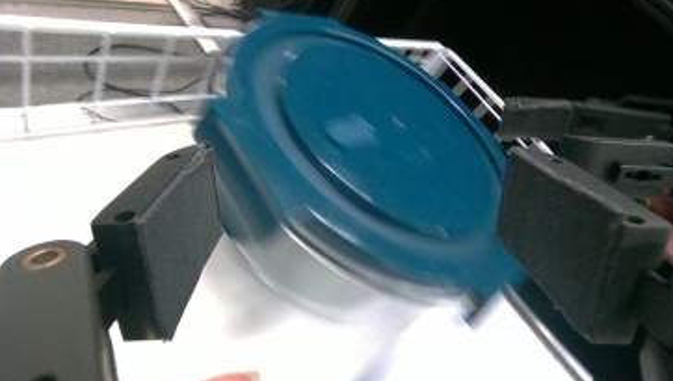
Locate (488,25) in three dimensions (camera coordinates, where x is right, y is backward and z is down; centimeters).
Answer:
(48.9, -129.0, -53.5)

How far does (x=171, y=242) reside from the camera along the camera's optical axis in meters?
0.083

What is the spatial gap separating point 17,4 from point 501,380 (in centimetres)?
154.4

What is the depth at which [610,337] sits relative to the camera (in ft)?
0.270

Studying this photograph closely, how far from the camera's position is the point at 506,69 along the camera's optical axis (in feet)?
4.385

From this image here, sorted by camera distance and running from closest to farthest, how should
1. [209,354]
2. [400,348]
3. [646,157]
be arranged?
[646,157]
[209,354]
[400,348]

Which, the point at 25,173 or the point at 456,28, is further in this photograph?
the point at 456,28

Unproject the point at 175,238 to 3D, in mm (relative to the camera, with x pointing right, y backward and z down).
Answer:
(-34, -85, 10)

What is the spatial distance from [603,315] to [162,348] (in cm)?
31.1

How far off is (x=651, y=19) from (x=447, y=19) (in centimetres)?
58.2

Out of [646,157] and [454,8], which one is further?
[454,8]

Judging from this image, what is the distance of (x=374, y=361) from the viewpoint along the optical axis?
40.8 centimetres

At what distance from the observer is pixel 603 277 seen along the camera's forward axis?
0.079m

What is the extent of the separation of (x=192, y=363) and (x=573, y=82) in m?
1.387

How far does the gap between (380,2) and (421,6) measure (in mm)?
143

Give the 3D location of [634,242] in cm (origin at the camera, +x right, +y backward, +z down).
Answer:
(5.5, -7.5, 1.0)

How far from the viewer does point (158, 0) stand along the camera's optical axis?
155.5 cm

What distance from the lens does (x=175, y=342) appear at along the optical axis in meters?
0.317

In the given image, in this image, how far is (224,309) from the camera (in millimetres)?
352

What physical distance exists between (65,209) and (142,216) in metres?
0.325

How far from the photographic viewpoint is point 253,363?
13.30 inches

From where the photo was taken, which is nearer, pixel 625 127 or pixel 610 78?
pixel 625 127

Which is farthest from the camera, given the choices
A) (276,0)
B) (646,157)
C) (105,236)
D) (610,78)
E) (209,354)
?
(276,0)
